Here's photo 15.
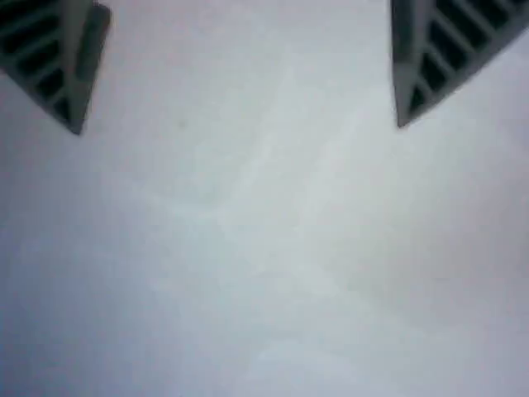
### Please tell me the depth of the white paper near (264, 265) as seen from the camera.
0.207 m

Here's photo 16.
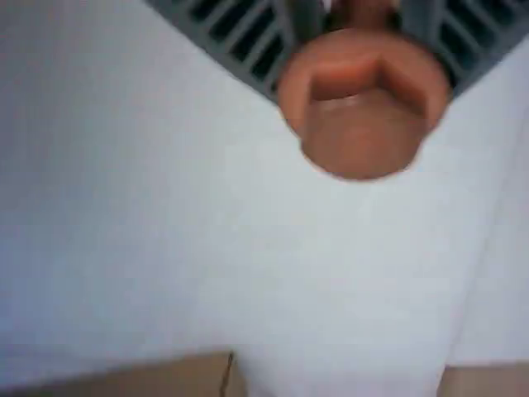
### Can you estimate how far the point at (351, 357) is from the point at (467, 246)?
0.129 m

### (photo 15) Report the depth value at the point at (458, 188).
0.228 m

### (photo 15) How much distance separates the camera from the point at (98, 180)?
0.202 m

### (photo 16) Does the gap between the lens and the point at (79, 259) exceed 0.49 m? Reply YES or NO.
NO

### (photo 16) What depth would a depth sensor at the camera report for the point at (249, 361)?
0.299 m

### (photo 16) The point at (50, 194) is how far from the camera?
0.292 m

